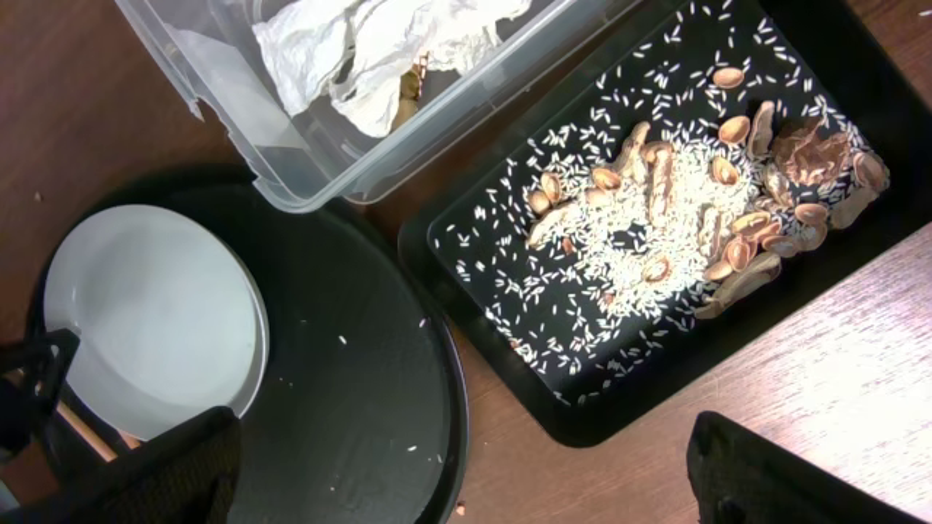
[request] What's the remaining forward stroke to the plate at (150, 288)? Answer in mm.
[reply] 252 mm
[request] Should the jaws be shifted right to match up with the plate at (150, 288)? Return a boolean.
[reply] false
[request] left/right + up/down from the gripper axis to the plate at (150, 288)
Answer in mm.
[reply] 246 mm left, 101 mm down
